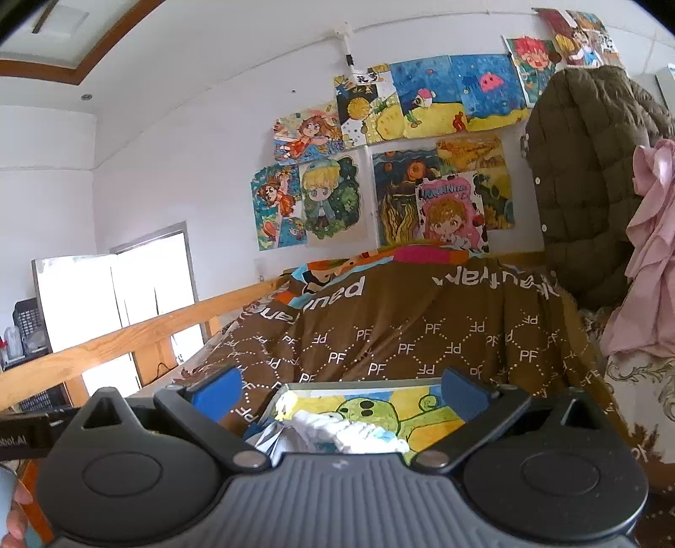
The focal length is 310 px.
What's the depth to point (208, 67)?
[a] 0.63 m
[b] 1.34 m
b
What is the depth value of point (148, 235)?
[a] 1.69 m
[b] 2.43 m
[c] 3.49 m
a
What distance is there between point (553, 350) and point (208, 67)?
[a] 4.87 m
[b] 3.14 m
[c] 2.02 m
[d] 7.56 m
c
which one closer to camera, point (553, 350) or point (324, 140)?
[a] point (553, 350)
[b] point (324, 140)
a
